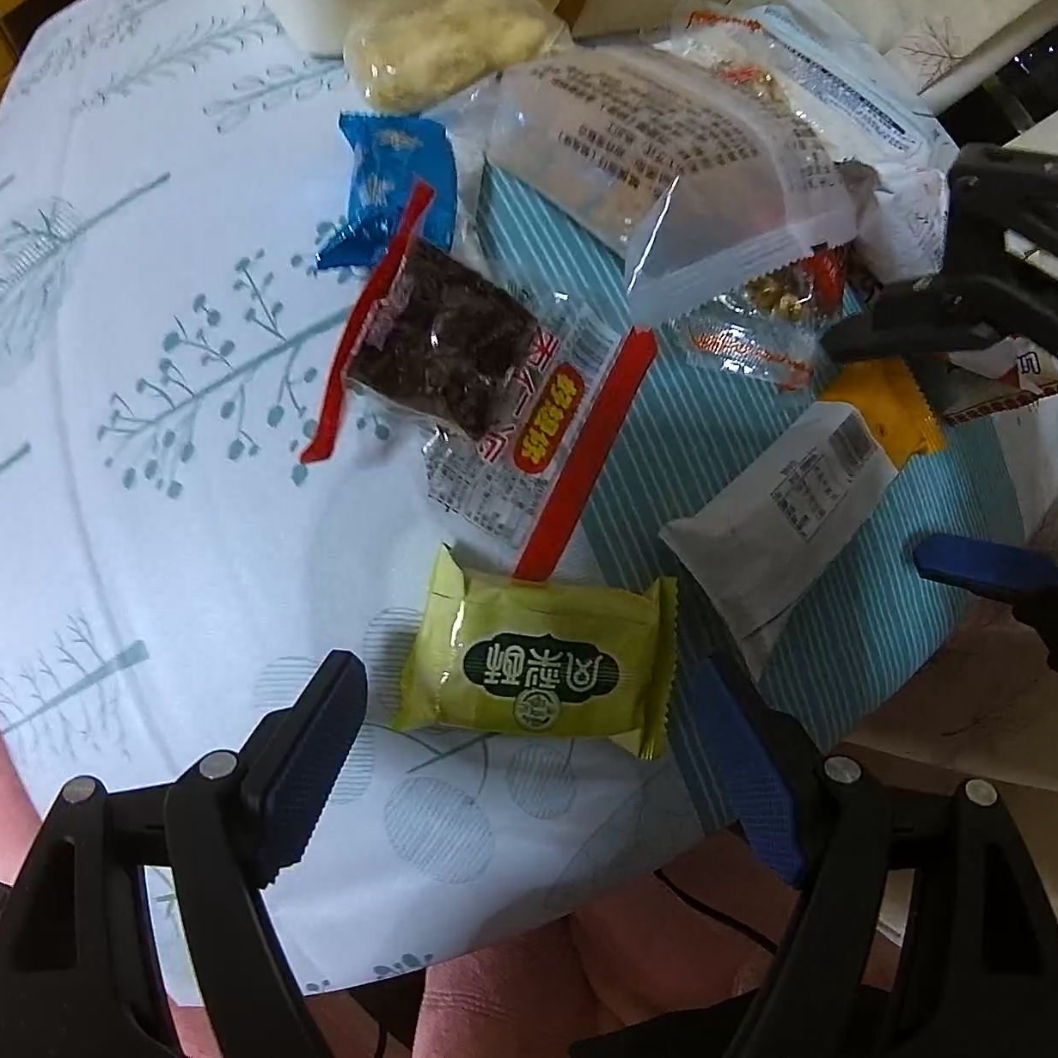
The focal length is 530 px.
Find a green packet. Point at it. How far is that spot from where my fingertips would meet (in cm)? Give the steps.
Where the fingertips would meet: pixel (524, 663), depth ~ 13.1 cm
Green packet: pixel (537, 672), depth ~ 13.3 cm
Ahead = object depth - fingertip depth = 13.3 - 13.1 = 0.2 cm
Right of the fingertips ~ 0.3 cm
Down from the fingertips ~ 0.3 cm
Straight-line distance = sqrt(ahead**2 + right**2 + down**2) = sqrt(0.2**2 + 0.3**2 + 0.3**2) = 0.5 cm
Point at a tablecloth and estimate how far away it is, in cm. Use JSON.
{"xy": [125, 225], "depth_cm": 13.2}
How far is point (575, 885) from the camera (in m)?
0.140
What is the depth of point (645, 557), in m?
0.151
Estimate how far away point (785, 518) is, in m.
0.141
